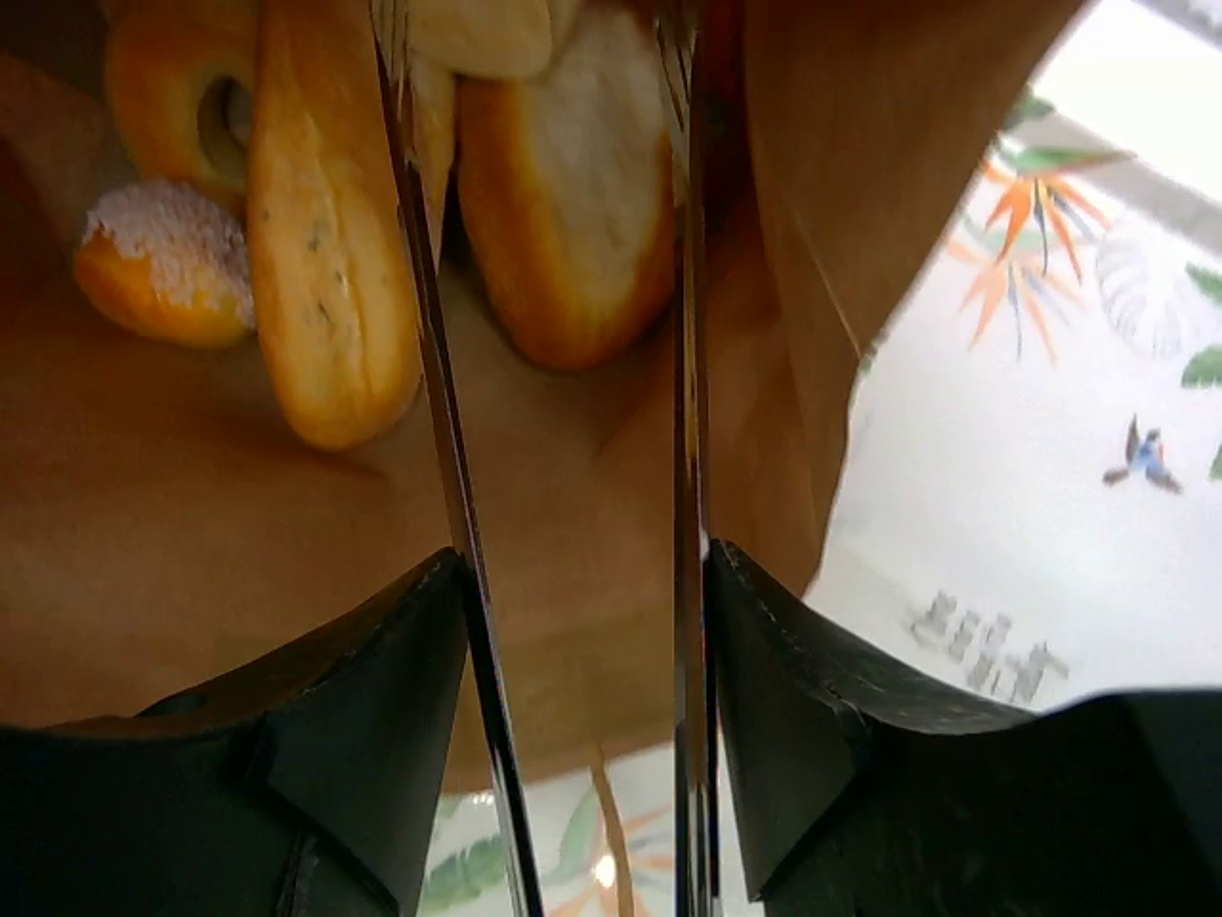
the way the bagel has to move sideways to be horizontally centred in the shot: right.
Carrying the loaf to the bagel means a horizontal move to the left in the frame.
